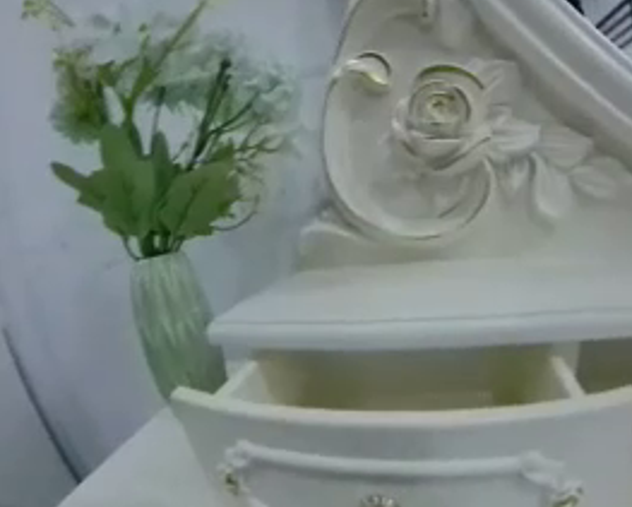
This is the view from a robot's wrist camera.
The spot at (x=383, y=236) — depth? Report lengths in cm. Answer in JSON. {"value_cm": 26.9}
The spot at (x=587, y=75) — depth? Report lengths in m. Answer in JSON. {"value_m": 0.202}
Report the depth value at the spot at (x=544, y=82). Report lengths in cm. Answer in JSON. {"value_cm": 21.9}
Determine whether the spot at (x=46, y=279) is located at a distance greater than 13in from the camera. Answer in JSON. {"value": true}
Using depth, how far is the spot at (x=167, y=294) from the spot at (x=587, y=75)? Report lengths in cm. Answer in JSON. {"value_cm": 31.0}
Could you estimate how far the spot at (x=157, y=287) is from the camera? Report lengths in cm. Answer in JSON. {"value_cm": 23.8}
